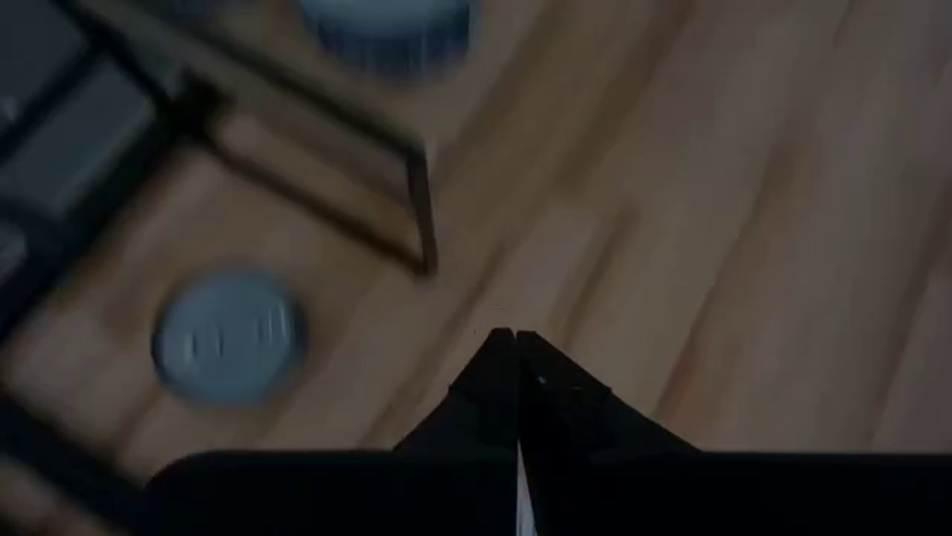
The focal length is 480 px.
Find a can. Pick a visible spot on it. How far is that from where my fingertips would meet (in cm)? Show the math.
Where the fingertips would meet: at (524, 356), depth ≈ 11.0 cm
Can: at (228, 334), depth ≈ 29.0 cm
Forward = object depth − fingertip depth = 29.0 − 11.0 = 18.0 cm
Right of the fingertips ≈ -16.2 cm
Down from the fingertips ≈ 1.8 cm
Distance = √(forward² + right² + down²) = √(18.0² + (-16.2)² + 1.8²) = 24.3 cm
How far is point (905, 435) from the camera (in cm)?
32.5
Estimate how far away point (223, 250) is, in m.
0.34
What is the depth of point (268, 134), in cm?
36.1
